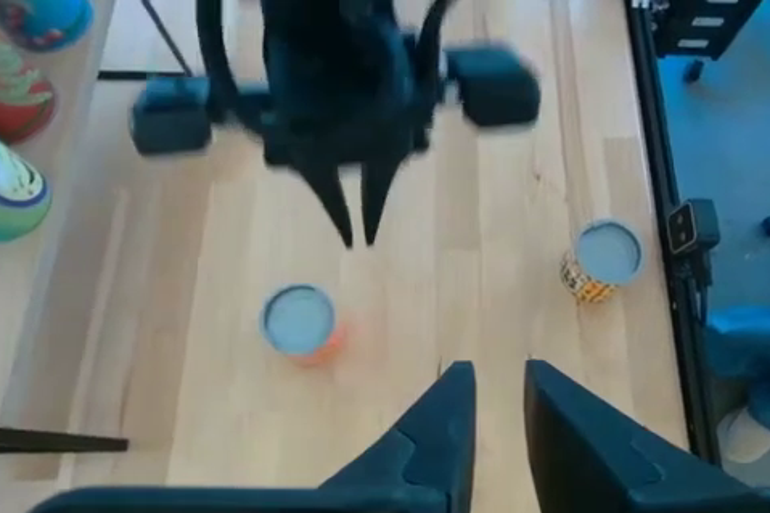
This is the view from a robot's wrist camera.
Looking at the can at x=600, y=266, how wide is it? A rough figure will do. 8 centimeters.
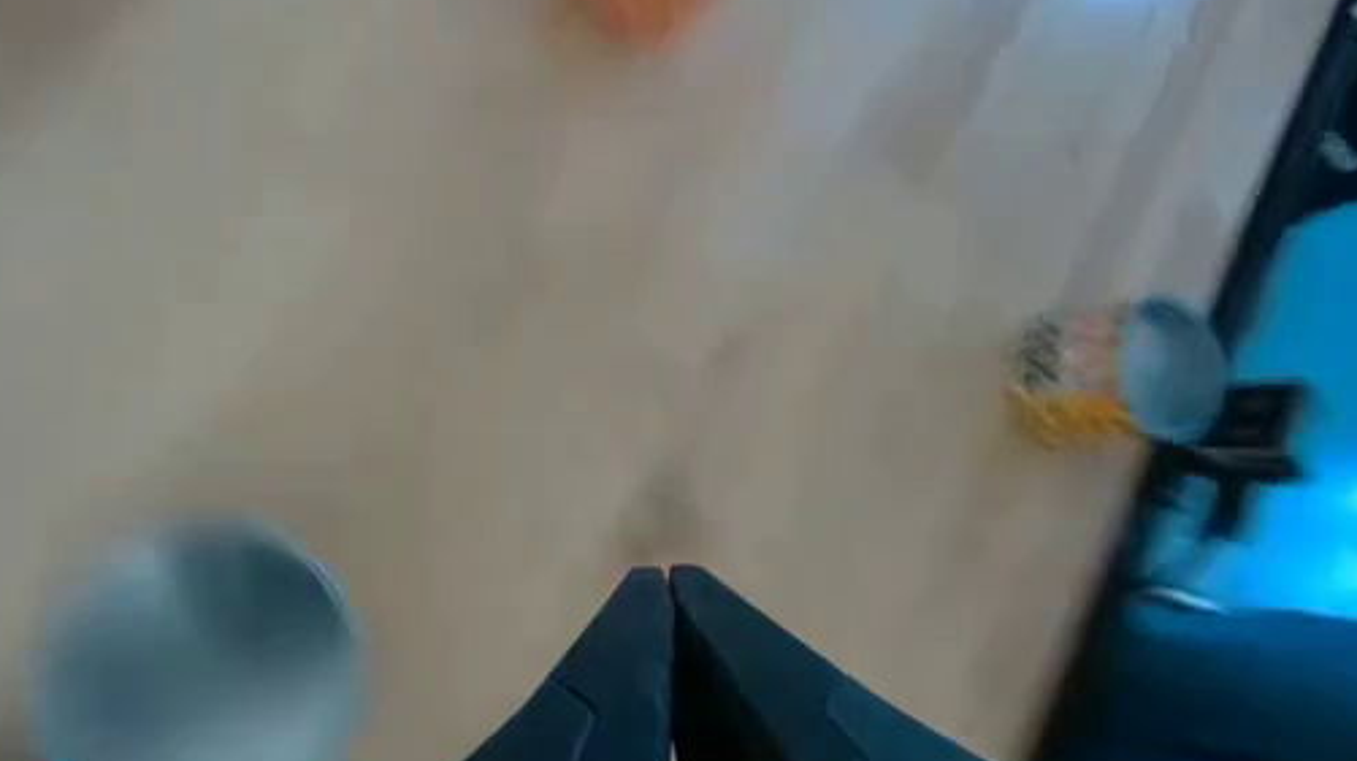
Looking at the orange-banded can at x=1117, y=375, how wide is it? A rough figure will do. 6 centimeters.
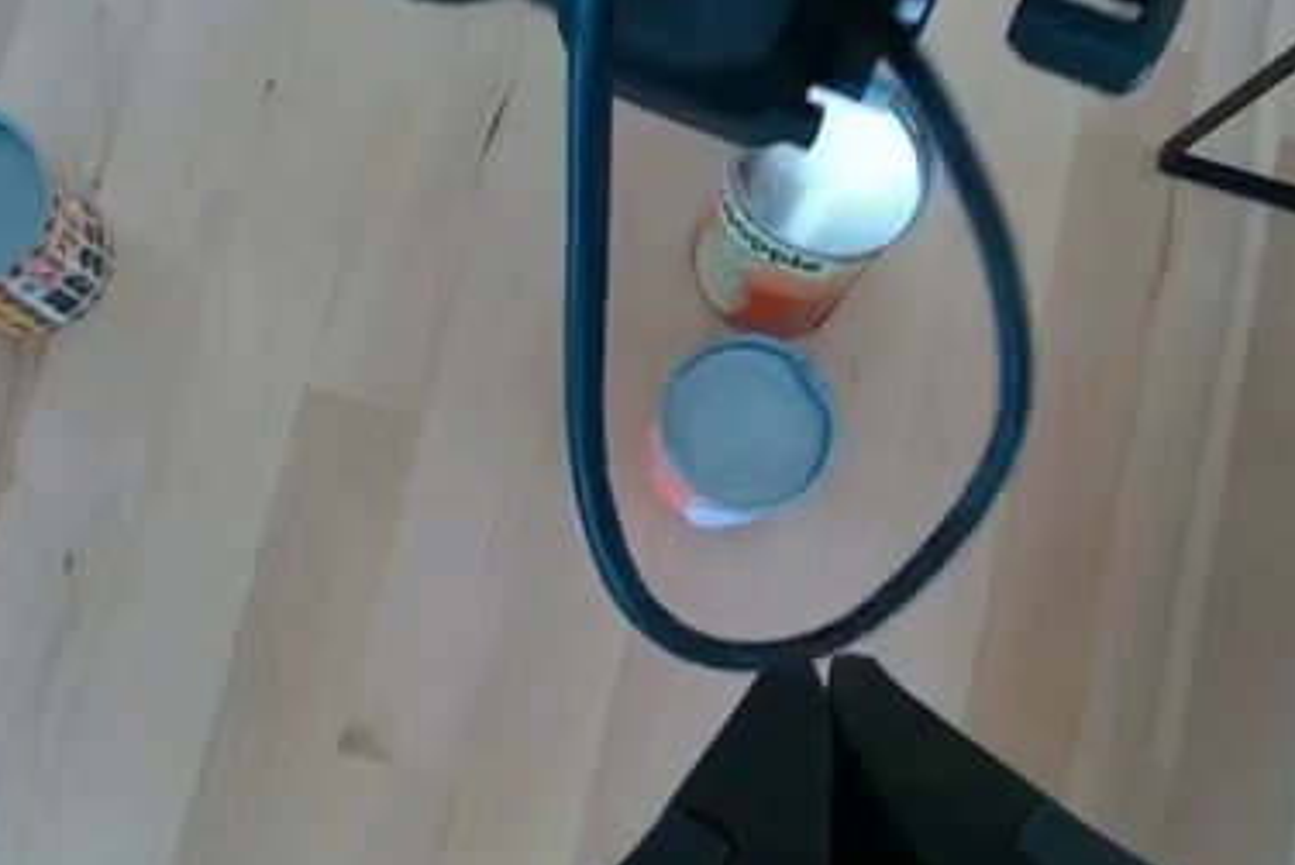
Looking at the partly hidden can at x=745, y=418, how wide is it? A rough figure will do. 7 centimeters.
